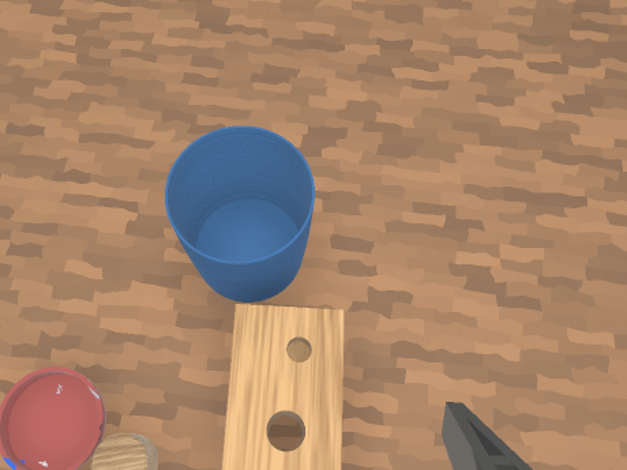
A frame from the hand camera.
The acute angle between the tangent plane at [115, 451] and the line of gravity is 90 deg.
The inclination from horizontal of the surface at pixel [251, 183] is 87 deg.
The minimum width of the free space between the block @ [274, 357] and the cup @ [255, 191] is 1.3 centimetres.
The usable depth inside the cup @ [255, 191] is 10.6 centimetres.
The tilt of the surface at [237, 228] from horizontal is 0 deg.
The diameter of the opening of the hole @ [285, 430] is 2.3 centimetres.
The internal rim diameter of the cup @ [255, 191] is 8.8 centimetres.
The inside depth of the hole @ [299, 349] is 1.6 centimetres.
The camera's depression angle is 70 deg.
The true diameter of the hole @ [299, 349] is 1.6 centimetres.
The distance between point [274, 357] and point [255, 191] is 14.1 centimetres.
